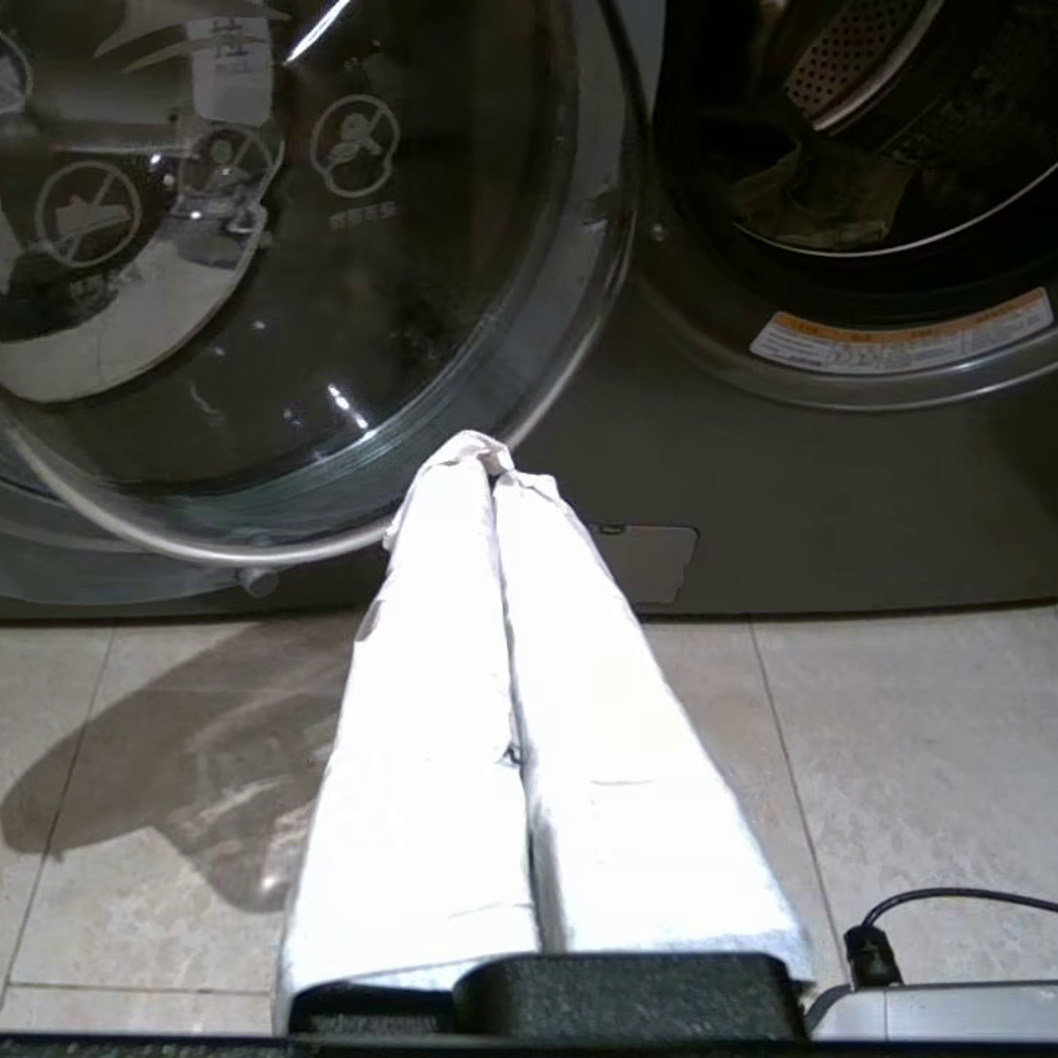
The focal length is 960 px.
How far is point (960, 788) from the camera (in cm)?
87.4
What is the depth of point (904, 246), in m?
0.83
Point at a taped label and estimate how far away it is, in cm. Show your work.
Location: (835, 350)
Endpoints: (751, 350), (1053, 322)
Size in the image = sqrt((1053 - 751)**2 + (350 - 322)**2) = 303 px
Real size ~ 24.6 cm
Distance from the camera = focal length * real size / size in the image = 960 * 24.6 / 303 = 77.9 cm
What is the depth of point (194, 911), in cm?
81.0
